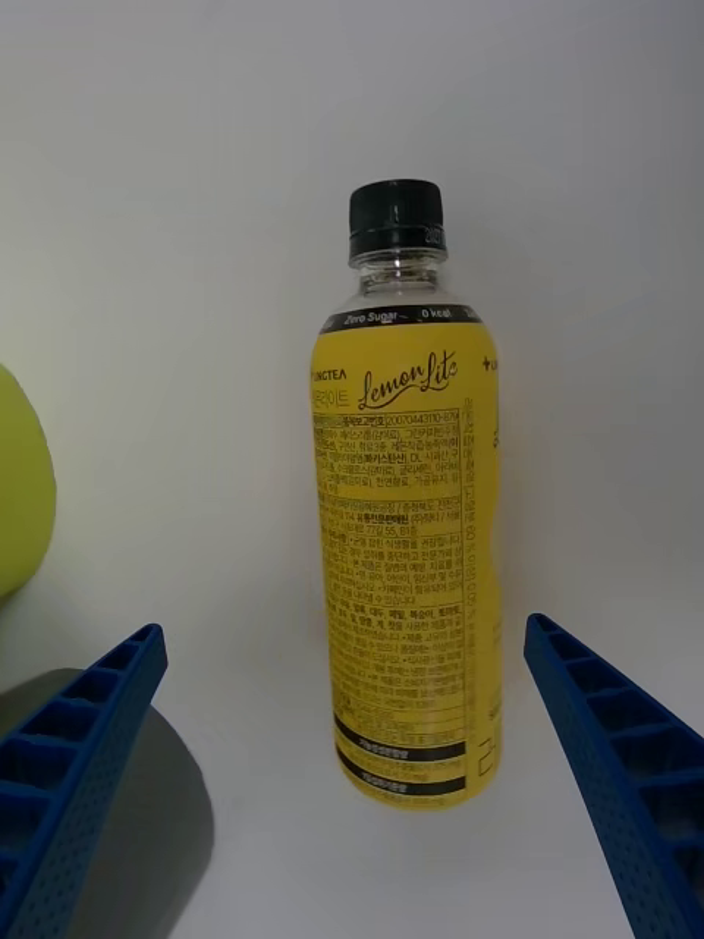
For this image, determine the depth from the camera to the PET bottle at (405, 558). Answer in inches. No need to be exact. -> ~7 in.
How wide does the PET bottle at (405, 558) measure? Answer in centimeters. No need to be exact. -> ~6 cm.
